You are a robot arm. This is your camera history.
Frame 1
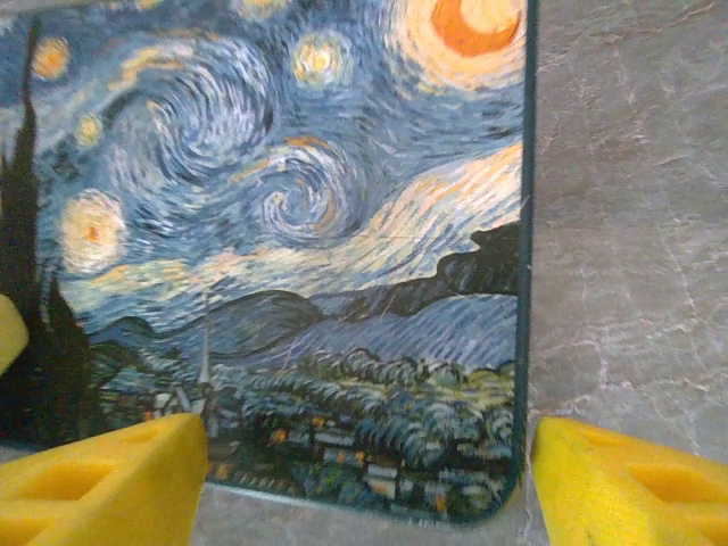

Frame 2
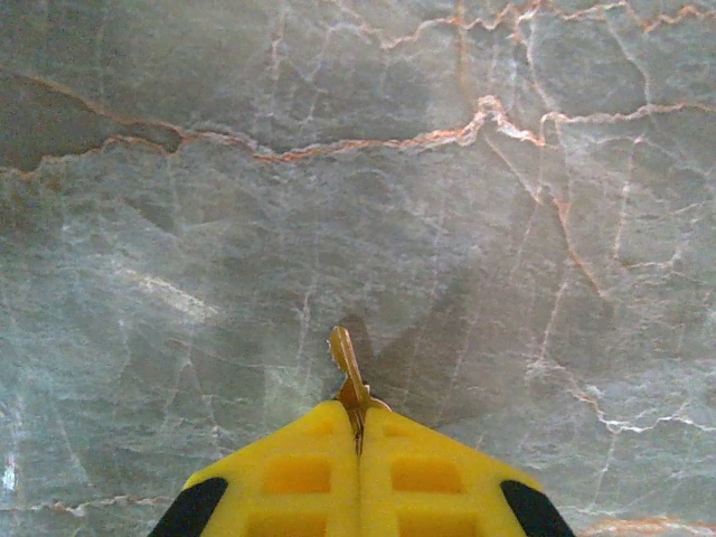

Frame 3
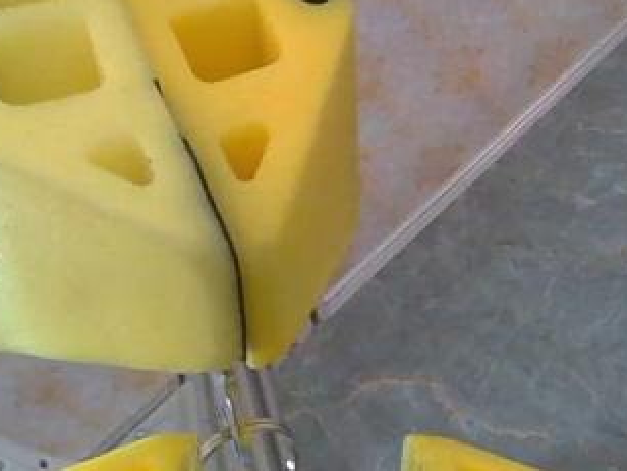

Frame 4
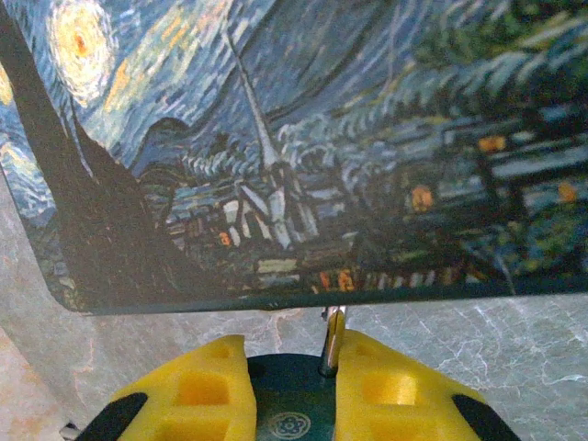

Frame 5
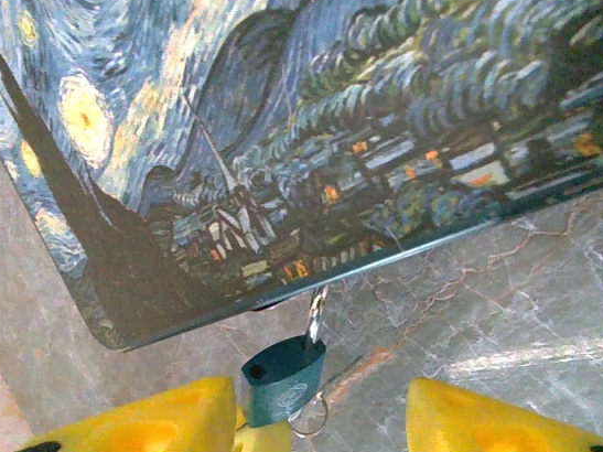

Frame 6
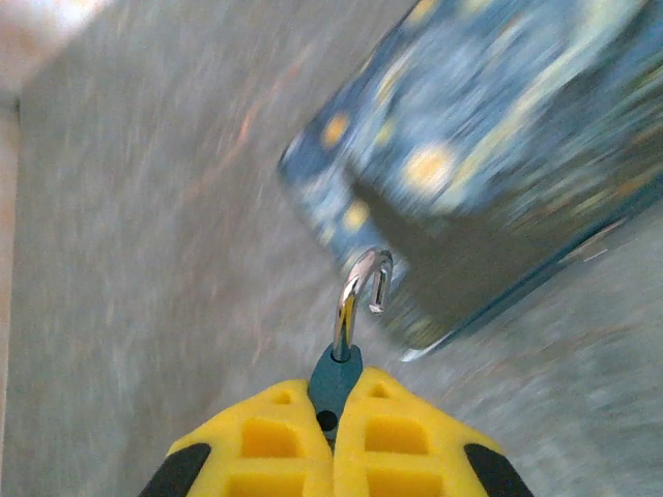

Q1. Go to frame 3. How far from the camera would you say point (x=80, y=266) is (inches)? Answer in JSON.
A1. {"value_in": 2.9}

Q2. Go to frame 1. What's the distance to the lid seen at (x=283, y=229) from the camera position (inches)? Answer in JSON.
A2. {"value_in": 4.1}

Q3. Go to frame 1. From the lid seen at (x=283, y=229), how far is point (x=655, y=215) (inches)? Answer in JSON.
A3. {"value_in": 5.1}

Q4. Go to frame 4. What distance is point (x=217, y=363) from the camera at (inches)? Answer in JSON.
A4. {"value_in": 2.9}

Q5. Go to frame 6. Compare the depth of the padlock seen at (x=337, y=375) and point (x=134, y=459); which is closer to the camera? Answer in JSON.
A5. {"value": "padlock seen at (x=337, y=375)"}

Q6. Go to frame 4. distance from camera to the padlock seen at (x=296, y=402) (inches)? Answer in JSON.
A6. {"value_in": 2.7}

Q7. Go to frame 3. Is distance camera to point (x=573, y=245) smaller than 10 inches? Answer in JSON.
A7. {"value": false}

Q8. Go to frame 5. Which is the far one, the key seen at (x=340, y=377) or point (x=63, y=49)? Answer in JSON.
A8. {"value": "key seen at (x=340, y=377)"}

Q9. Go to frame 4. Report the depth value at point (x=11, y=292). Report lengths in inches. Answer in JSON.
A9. {"value_in": 16.4}

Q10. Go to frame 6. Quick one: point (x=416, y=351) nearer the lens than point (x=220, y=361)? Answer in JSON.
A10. {"value": true}

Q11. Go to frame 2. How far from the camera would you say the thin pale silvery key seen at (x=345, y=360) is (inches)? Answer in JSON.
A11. {"value_in": 3.6}

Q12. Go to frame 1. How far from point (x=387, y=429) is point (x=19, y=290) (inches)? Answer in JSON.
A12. {"value_in": 4.3}

